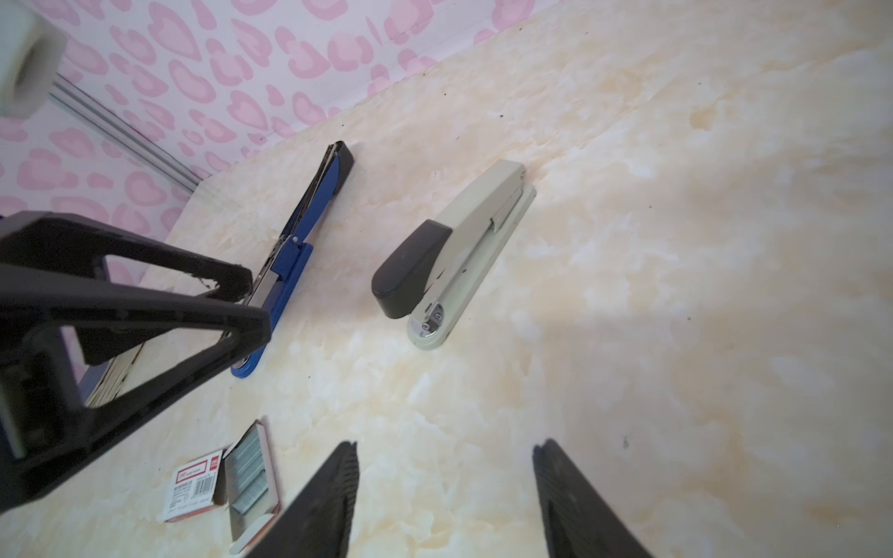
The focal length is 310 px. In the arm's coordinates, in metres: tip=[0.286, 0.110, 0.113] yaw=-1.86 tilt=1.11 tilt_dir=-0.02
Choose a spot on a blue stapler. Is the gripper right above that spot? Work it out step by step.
Blue stapler: pixel (289, 254)
Where the gripper would land: (529, 474)
Gap right in the image: about -0.237 m
Gap up in the image: about 0.210 m
Image right, in the arm's axes = (cos(yaw), sin(yaw)) = (cos(-1.86), sin(-1.86)) = (-0.285, -0.958)
Image up, in the arm's axes = (-sin(yaw), cos(yaw)) = (0.958, -0.285)
Move = gap right * image right + gap up * image up = -0.237 * (-0.285, -0.958) + 0.210 * (0.958, -0.285) = (0.269, 0.167) m
Target = tip + move = (0.286, 0.110) + (0.269, 0.167) = (0.555, 0.277) m
Distance to move = sqrt(0.269^2 + 0.167^2) = 0.317 m
Lined up (within 0.02 m)? 0.317 >= 0.02, so no
